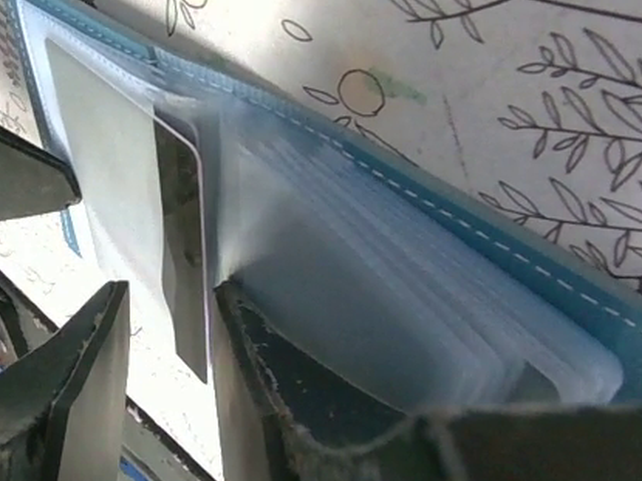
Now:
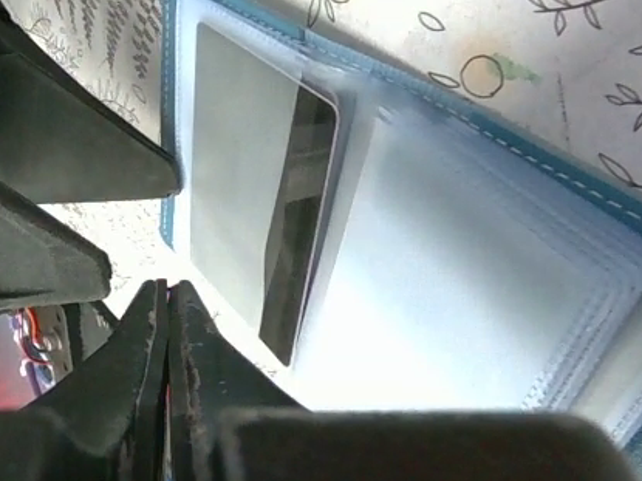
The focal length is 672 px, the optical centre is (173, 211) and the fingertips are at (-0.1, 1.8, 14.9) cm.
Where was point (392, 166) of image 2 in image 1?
[261, 205]
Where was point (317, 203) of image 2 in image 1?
[198, 238]
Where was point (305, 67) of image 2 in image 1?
[157, 98]
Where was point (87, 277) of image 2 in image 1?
out of view
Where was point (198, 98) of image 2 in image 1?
[65, 115]
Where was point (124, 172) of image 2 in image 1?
[13, 186]
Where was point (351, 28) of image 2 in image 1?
[213, 38]
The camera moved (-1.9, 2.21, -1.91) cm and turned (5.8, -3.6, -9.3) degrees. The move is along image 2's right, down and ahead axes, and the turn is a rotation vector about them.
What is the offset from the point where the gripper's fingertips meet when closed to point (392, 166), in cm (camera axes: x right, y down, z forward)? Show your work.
Match in image 1: (261, 205)
Lens distortion: small
Without the rotation = (261, 205) rotated by (-5.8, 3.6, 9.3) degrees = (299, 291)
Parallax in y = 291 - 166 = 125 px
Pixels from centre = 291 - 211 = 80 px
Depth = (focal length * move down - pixels from centre * move ahead) / parallax = (672 * 2.21 - 80 * (-1.91)) / 125 = (1485.12 - (-152.8)) / 125 = 1637.92 / 125 = 13.1 cm
Right of the camera = (x - centre x) * depth / focal length = (392 - 173) * 13.1 / 672 = 4.3 cm
Down from the camera = (y - centre y) * depth / focal length = (166 - 211) * 13.1 / 672 = -0.9 cm
Offset = (right, down, depth) - fingertips = (4.3, -0.9, 13.1) - (-0.1, 1.8, 14.9) = (4.4, -2.7, -1.8) cm
If I closed now, would that point be between the fingertips? no
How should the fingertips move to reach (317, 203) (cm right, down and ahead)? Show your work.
Match in image 1: (198, 238)
Lens distortion: small
Without the rotation = (198, 238) rotated by (-5.8, 3.6, 9.3) degrees = (230, 314)
Parallax in y = 314 - 203 = 111 px
Pixels from centre = 314 - 211 = 103 px
Depth = (focal length * move down - pixels from centre * move ahead) / parallax = (672 * 2.21 - 103 * (-1.91)) / 111 = (1485.12 - (-196.73)) / 111 = 1681.85 / 111 = 15.2 cm
Right of the camera = (x - centre x) * depth / focal length = (317 - 173) * 15.2 / 672 = 3.3 cm
Down from the camera = (y - centre y) * depth / focal length = (203 - 211) * 15.2 / 672 = -0.2 cm
Offset = (right, down, depth) - fingertips = (3.3, -0.2, 15.2) - (-0.1, 1.8, 14.9) = (3.4, -2.0, 0.3) cm
If I closed now, would that point be between the fingertips? no
